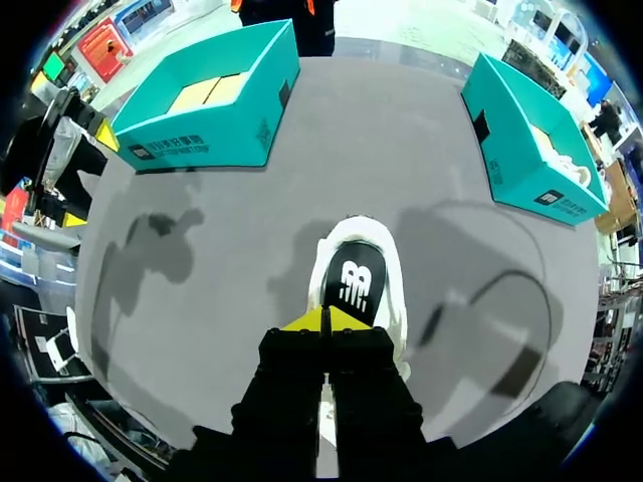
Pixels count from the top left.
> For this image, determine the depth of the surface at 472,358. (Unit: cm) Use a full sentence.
The distance from the camera to the surface at 472,358 is 22.5 centimeters.
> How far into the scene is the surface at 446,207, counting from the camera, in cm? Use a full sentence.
The surface at 446,207 sits 29.1 centimeters from the camera.
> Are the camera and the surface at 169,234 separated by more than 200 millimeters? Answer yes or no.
yes
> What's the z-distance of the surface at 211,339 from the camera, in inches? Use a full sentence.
Relative to the camera, the surface at 211,339 sits at a depth of 10.0 inches.
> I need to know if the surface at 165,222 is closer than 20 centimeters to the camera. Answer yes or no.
no
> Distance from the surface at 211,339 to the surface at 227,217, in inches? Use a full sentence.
distance from the surface at 227,217 to the surface at 211,339 is roughly 7.5 inches
